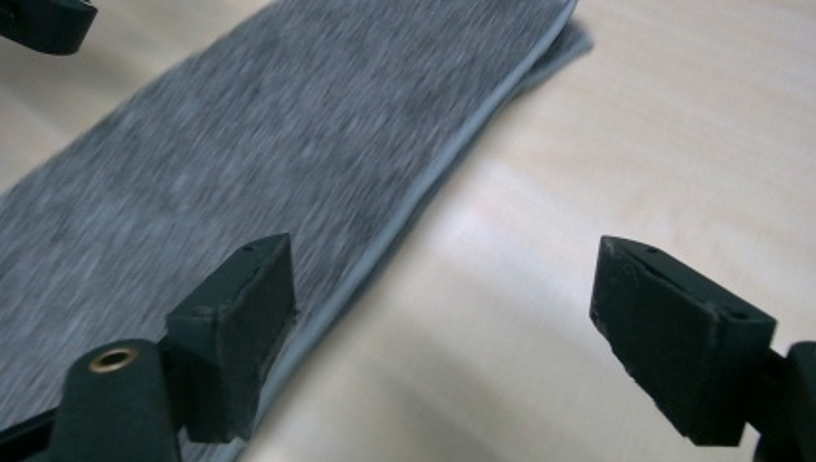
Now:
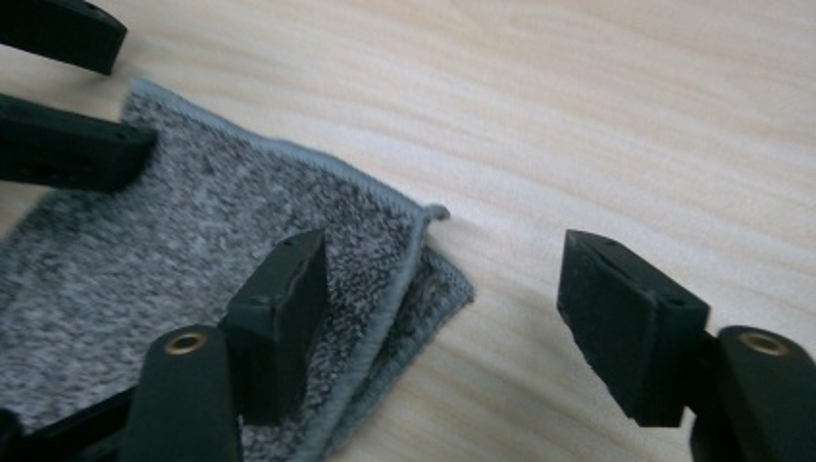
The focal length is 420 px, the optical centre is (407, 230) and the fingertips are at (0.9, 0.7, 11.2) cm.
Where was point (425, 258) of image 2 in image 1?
[569, 21]
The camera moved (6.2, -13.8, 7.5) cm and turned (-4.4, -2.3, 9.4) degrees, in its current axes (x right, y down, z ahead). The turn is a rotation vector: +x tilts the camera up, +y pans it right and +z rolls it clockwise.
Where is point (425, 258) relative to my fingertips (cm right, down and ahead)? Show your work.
Match in image 1: (569, 21)
Lens distortion: small
Without the rotation = (569, 21) rotated by (4.4, 2.3, -9.4) degrees = (555, -52)
Disparity in y = -52 - 258 = -310 px
Pixels from centre = -52 - 230 = -282 px
Depth = (focal length * move down - pixels from centre * move ahead) / disparity = (420 * (-13.8) - (-282) * 7.5) / (-310) = (-5796 - (-2115)) / (-310) = -3681 / (-310) = 11.9 cm
Right of the camera = (x - centre x) * depth / focal length = (425 - 407) * 11.9 / 420 = 0.5 cm
Down from the camera = (y - centre y) * depth / focal length = (258 - 230) * 11.9 / 420 = 0.8 cm
From the fingertips = (right, down, depth) - fingertips = (0.5, 0.8, 11.9) - (0.9, 0.7, 11.2) = (-0.4, 0.1, 0.7) cm
Between the fingers? maybe
